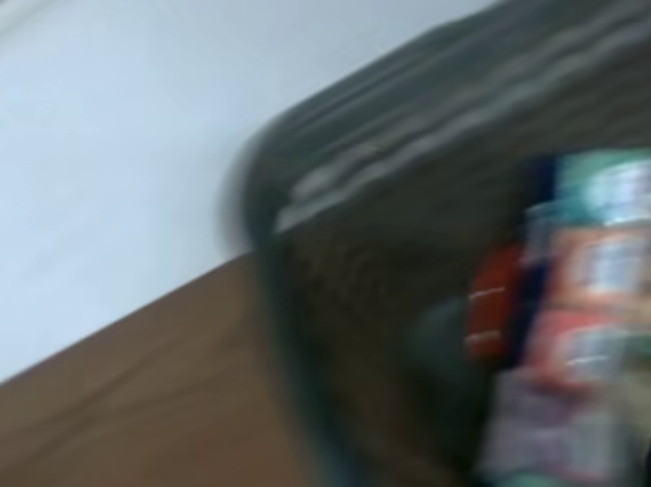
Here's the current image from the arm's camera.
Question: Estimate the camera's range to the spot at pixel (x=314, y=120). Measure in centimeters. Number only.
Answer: 38.4

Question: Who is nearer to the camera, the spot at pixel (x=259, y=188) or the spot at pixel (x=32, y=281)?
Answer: spot at pixel (x=259, y=188)

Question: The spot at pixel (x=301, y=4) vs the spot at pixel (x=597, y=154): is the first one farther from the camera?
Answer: Yes

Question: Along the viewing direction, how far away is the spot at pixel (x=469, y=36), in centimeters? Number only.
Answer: 37.4

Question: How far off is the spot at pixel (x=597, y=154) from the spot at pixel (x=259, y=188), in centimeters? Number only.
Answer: 23.1

